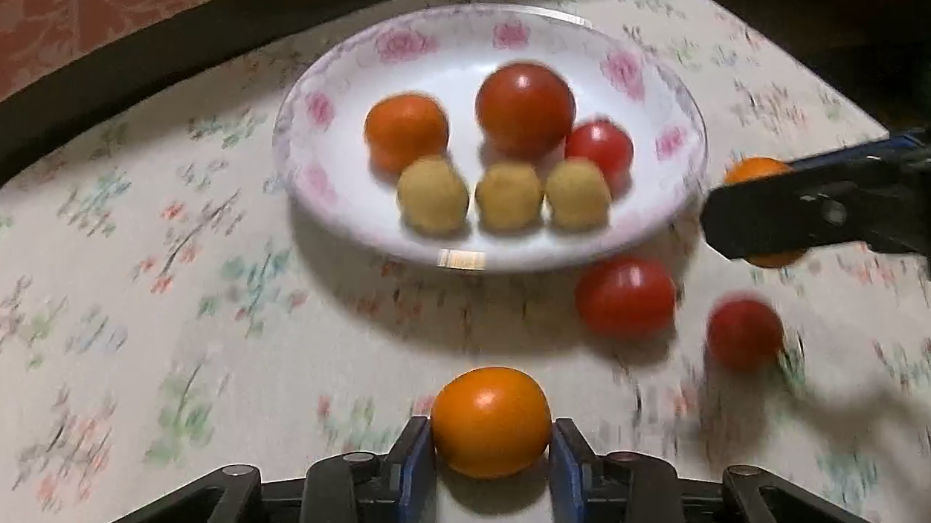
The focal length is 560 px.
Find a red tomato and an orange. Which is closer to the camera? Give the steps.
Red tomato: pixel (627, 296), depth ~ 18.3 cm
Orange: pixel (490, 417), depth ~ 13.9 cm
Comparison: 13.9 < 18.3
Closer: orange
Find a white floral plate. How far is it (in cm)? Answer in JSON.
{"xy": [441, 51], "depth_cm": 28.0}
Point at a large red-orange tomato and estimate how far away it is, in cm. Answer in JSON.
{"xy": [523, 101], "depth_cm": 21.9}
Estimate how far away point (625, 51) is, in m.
0.261
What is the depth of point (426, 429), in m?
0.140
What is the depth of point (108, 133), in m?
0.262
